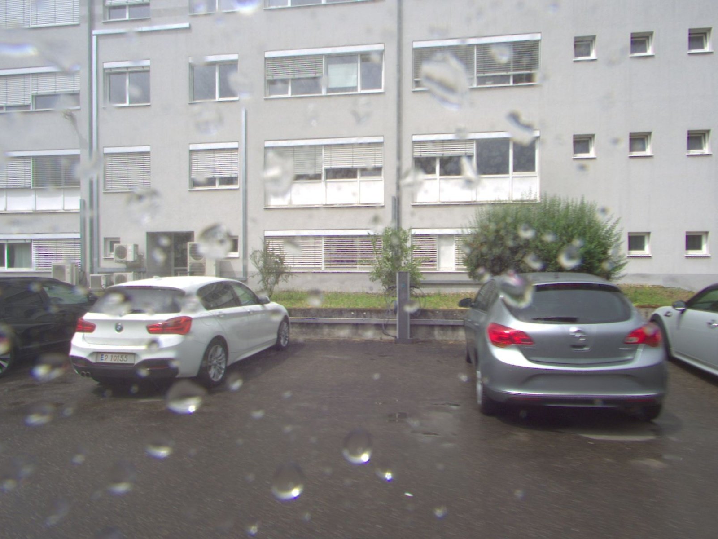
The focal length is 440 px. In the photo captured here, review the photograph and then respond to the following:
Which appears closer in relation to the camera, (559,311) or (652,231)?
(559,311)

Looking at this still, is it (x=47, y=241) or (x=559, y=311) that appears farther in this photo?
(x=47, y=241)

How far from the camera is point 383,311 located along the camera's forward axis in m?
9.74

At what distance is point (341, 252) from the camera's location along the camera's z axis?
18752 millimetres

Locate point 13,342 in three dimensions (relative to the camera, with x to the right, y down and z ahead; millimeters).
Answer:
(-5297, 1069, 6736)

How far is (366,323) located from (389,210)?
6.36 m

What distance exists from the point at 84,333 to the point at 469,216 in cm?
1203

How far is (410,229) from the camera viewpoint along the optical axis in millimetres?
15100

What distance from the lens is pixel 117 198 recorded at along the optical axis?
1665cm

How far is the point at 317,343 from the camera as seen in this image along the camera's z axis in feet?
30.1

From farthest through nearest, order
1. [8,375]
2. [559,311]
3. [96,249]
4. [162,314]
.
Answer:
[96,249] > [8,375] > [162,314] > [559,311]

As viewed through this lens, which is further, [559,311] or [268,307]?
[268,307]

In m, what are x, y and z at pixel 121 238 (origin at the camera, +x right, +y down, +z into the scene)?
(-8.99, -1.12, 16.72)

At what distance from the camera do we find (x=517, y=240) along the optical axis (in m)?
10.2

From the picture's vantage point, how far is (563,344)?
4.13 meters

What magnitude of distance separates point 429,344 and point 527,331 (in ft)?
15.9

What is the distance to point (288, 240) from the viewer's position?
15.8 metres

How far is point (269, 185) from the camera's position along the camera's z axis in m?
16.0

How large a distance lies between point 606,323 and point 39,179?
2030 centimetres

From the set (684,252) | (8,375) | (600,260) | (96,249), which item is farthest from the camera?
(96,249)

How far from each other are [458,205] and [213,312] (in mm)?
10721

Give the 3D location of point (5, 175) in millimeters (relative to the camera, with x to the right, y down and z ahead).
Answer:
(-13969, -3547, 17457)

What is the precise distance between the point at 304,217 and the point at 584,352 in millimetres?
12519
